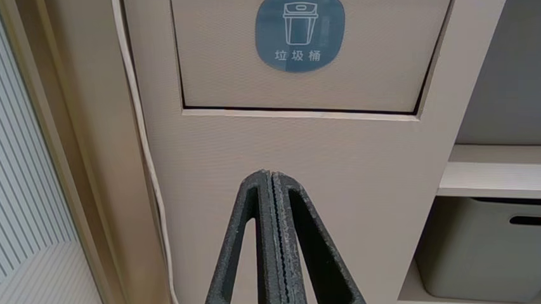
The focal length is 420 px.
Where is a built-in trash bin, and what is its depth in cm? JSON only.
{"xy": [497, 243], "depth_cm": 79.9}
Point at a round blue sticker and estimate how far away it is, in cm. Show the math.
Position in the image: (300, 14)
Endpoints: (255, 29), (344, 29)
Size in pixels = 344 - 255 = 89 px
Actual size ~ 10.0 cm
Distance from the camera = focal length * actual size / size in pixels = 420 * 10.0 / 89 = 47.2 cm
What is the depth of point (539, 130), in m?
0.654
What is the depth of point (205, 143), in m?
0.569
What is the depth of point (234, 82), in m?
0.525
